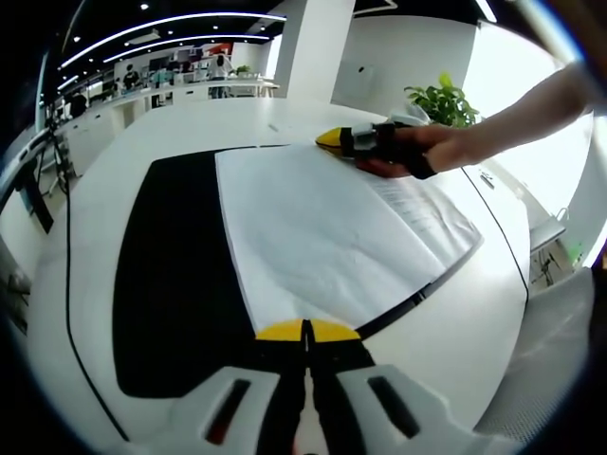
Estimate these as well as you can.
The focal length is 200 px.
How far does the camera sit from the surface at (307,147) in m?
Answer:
0.332 m.
Does the camera see the surface at (339,151) from a shorter distance than the surface at (405,242)?
Answer:
No.
how far away is the surface at (457,172) from the camera in this shot
In m, please.
Answer:
0.542 m.
What is the distance between the camera and the surface at (171,157) in m?
Answer:
0.259 m.
distance camera the surface at (308,383)
In m, please.
Answer:
0.092 m.
How much is the distance from the surface at (424,198) to the surface at (308,383) in m?
Answer:
0.299 m.
